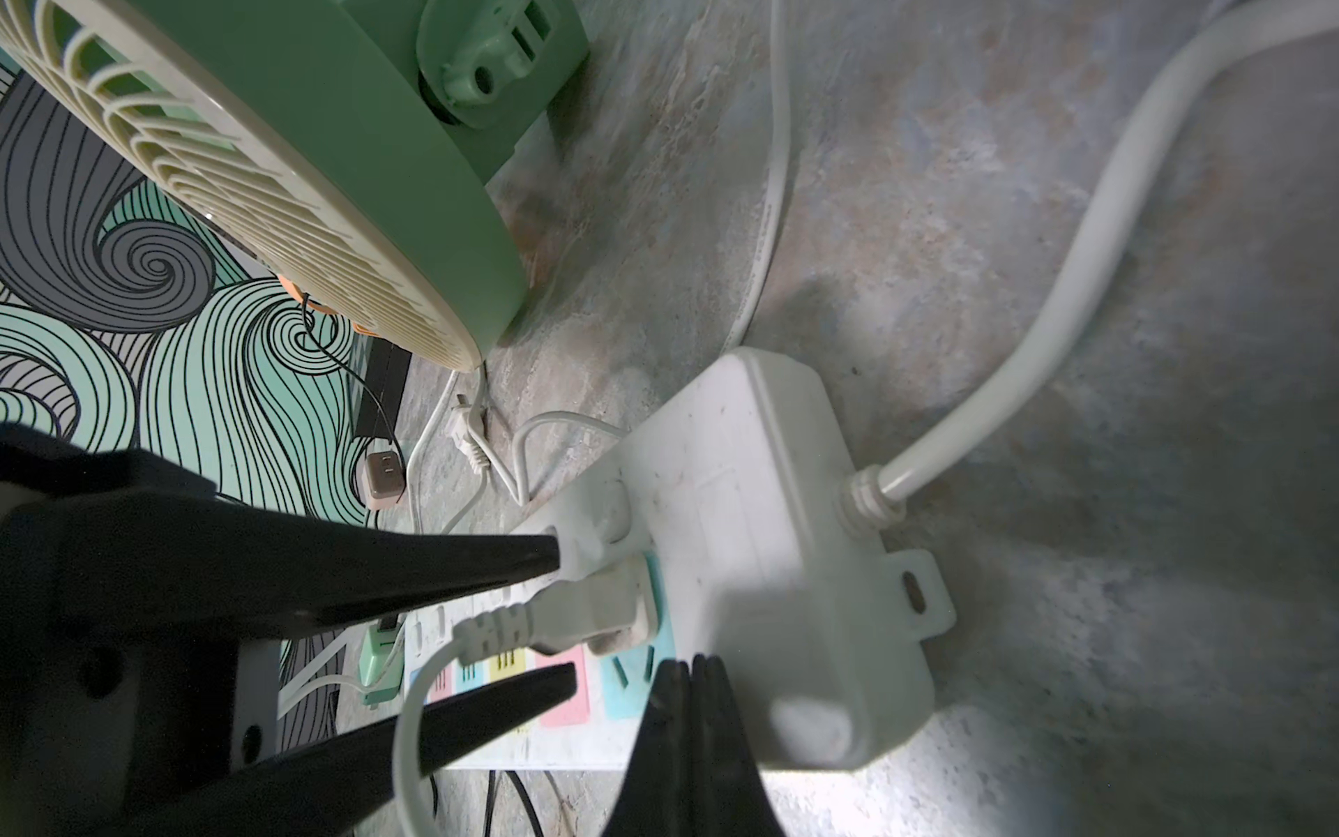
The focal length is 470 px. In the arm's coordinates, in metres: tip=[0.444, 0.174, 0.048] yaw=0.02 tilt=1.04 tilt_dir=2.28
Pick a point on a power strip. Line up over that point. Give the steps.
Power strip: at (761, 508)
Where the gripper would land: (797, 654)
Offset right in the image ≈ 0.018 m (measured in the arm's xy plane; from this camera angle, the point appears left of the landing spot)
Offset up in the image ≈ 0.032 m
Image right, in the arm's axes = (cos(yaw), sin(yaw)) = (cos(0.02), sin(0.02)) = (1.000, 0.020)
Image up, in the arm's axes = (-sin(yaw), cos(yaw)) = (-0.020, 1.000)
Move = offset right * image right + offset up * image up = 0.018 * (1.000, 0.020) + 0.032 * (-0.020, 1.000) = (0.017, 0.032) m
New position = tip + move = (0.444, 0.174) + (0.017, 0.032) = (0.461, 0.206) m
Distance to move = sqrt(0.017^2 + 0.032^2) = 0.036 m
Lined up already (within 0.02 m)? 0.036 >= 0.02, so no
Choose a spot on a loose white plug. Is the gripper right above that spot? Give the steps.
Loose white plug: at (468, 434)
Where the gripper would land: (797, 654)
Offset right in the image ≈ -0.236 m
Offset up in the image ≈ 0.089 m
Image right, in the arm's axes = (cos(yaw), sin(yaw)) = (cos(0.02), sin(0.02)) = (1.000, 0.020)
Image up, in the arm's axes = (-sin(yaw), cos(yaw)) = (-0.020, 1.000)
Move = offset right * image right + offset up * image up = -0.236 * (1.000, 0.020) + 0.089 * (-0.020, 1.000) = (-0.238, 0.084) m
New position = tip + move = (0.444, 0.174) + (-0.238, 0.084) = (0.206, 0.258) m
Distance to move = sqrt((-0.238)^2 + 0.084^2) = 0.252 m
Lined up (within 0.02 m)? 0.252 >= 0.02, so no
